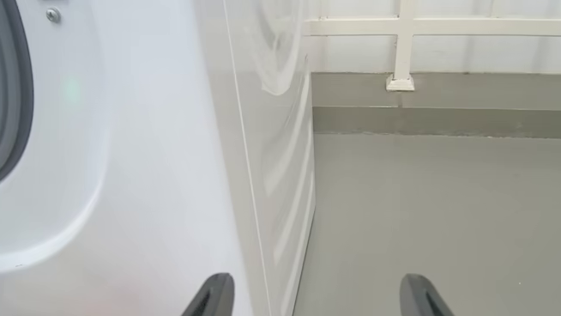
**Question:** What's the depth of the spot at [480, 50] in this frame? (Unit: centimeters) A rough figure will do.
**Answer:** roughly 115 cm

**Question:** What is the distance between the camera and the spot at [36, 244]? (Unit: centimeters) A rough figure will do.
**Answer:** roughly 38 cm

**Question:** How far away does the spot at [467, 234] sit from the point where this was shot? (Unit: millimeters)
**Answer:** roughly 704 mm

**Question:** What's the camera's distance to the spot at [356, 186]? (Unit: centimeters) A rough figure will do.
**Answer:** roughly 86 cm

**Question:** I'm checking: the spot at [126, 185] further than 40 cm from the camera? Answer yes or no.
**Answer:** no

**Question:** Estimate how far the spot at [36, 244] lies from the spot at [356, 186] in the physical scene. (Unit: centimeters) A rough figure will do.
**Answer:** roughly 61 cm

